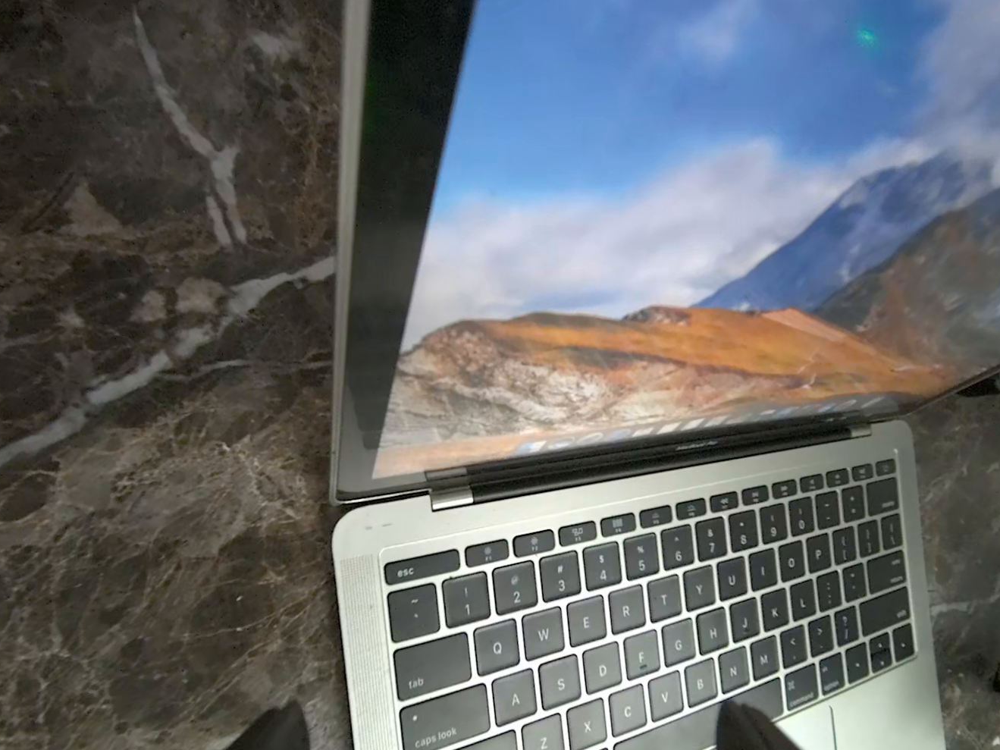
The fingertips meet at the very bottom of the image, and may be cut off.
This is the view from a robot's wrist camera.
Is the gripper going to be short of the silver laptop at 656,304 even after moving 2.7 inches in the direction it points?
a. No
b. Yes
a. No

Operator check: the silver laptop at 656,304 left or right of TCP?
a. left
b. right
b. right

